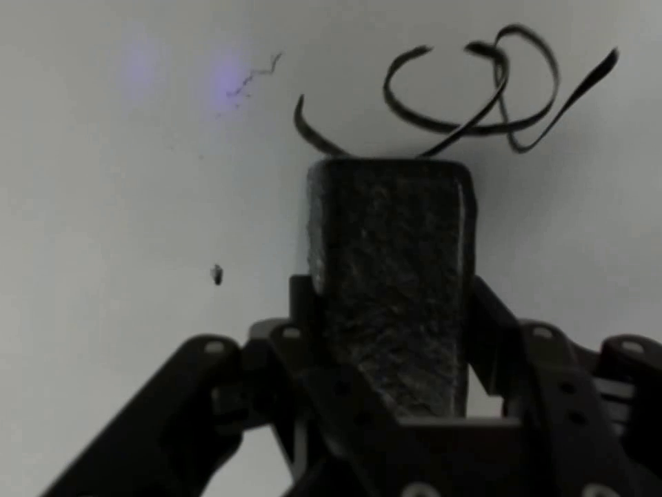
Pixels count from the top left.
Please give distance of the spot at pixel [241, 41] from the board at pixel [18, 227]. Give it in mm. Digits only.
103
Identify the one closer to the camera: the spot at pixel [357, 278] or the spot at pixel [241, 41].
spot at pixel [357, 278]
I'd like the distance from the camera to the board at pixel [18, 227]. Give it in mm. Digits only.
169
